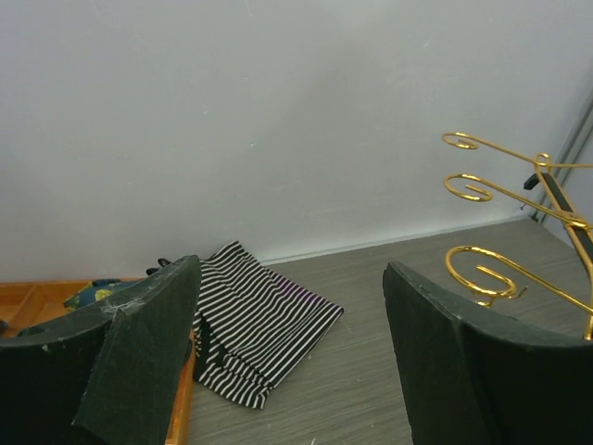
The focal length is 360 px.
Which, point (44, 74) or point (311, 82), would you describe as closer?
point (44, 74)

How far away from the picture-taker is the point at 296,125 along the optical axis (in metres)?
0.581

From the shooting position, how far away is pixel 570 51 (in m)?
0.657

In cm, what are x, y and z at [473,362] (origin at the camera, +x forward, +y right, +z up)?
(7.6, 3.7, -2.9)

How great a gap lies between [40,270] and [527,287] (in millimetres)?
814

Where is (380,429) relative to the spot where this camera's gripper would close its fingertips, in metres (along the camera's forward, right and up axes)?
(0.302, 0.107, -0.240)

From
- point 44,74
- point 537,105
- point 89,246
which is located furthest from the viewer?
point 537,105

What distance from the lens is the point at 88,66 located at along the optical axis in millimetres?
451

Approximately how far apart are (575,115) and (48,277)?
3.471ft

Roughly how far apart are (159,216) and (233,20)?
31.6cm

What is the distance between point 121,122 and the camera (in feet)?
1.640

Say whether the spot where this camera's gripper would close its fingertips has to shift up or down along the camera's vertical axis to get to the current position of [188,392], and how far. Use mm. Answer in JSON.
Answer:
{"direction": "down", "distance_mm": 195}

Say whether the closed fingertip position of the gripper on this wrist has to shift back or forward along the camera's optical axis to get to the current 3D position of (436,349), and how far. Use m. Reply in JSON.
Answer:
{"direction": "back", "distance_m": 0.055}

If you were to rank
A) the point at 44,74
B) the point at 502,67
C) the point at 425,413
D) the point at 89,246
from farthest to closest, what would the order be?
the point at 502,67
the point at 89,246
the point at 44,74
the point at 425,413

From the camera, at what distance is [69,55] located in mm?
439

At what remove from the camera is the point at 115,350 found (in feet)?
0.259

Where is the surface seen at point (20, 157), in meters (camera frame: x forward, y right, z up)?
(0.484, -0.372, 0.091)

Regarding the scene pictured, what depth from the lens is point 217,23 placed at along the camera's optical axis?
1.537ft

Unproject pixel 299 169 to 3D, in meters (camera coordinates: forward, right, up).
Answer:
(0.628, 0.005, 0.095)

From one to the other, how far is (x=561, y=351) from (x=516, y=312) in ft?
2.198

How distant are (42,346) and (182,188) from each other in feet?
1.804

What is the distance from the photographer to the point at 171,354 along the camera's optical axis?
0.115m

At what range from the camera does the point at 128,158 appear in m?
0.529

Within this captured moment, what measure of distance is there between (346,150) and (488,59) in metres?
0.288

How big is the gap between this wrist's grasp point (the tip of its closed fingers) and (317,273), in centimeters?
53.4

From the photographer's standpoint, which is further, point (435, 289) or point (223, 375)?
point (223, 375)
